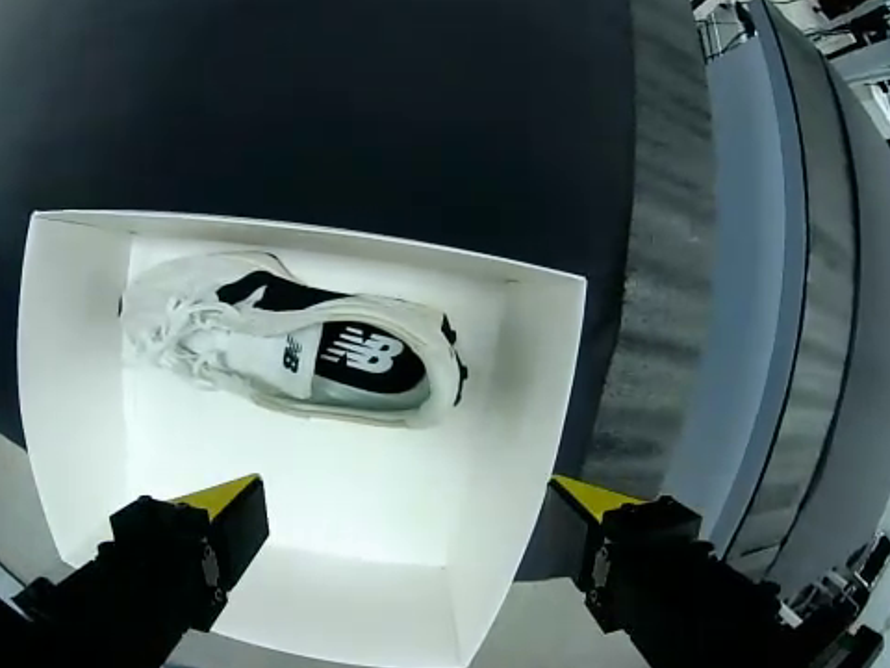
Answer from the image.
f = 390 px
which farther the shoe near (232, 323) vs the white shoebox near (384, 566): The white shoebox.
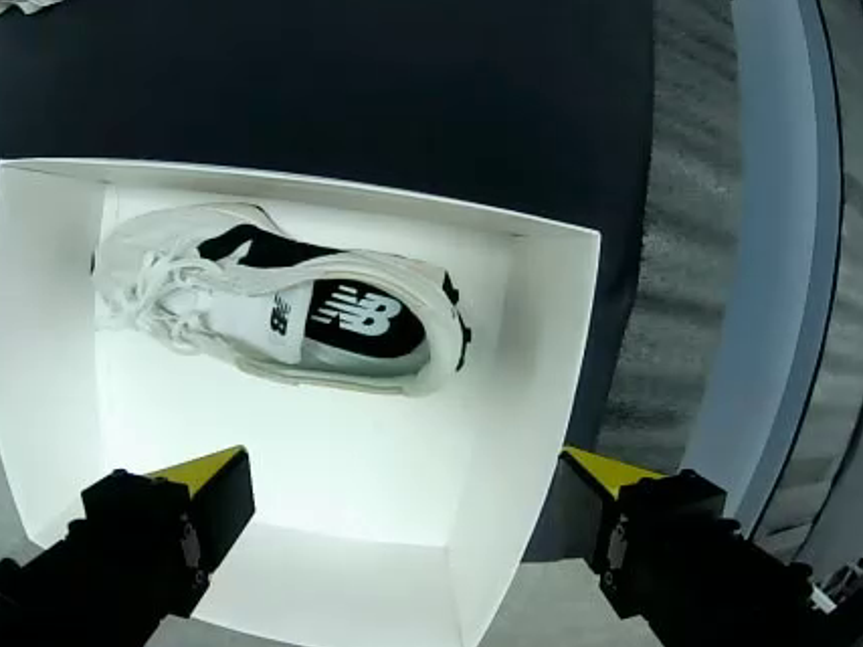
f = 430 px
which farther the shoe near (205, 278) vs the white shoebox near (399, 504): The white shoebox.
